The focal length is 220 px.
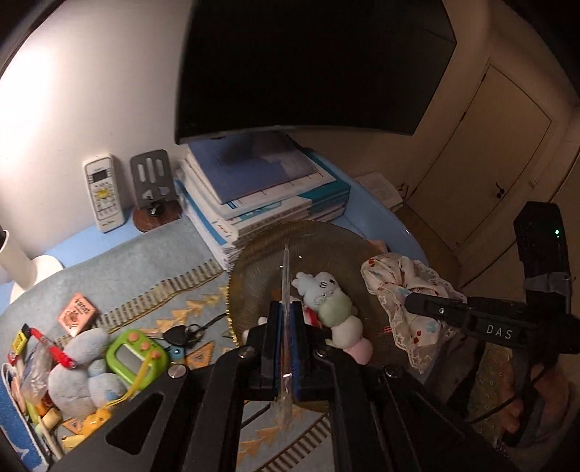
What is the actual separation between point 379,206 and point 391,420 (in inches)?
16.92

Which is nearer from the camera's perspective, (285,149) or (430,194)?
(285,149)

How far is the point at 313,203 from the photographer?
0.378 m

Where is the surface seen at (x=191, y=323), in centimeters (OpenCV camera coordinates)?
(-12.2, 9.6, 26.2)

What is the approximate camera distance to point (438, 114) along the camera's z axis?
1042mm

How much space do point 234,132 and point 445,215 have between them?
8.039ft

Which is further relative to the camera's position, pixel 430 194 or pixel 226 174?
pixel 430 194

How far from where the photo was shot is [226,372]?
0.065m

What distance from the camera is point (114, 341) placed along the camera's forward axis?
0.194 metres

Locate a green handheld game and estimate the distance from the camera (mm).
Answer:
[136,358], 195 mm

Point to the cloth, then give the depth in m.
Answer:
(399, 291), 0.186 m

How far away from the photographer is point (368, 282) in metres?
0.210

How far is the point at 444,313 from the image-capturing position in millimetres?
142

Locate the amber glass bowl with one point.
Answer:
(254, 261)

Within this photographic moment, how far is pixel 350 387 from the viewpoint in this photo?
5.8 centimetres

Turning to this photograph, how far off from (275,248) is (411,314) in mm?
218

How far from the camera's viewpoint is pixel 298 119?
1.068ft

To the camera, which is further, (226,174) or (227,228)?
(226,174)

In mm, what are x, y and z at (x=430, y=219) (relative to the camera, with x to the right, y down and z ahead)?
(1618, -334, 2080)

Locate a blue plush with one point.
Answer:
(80,371)

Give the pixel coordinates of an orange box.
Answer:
(77, 316)

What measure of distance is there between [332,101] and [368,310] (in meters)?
0.375
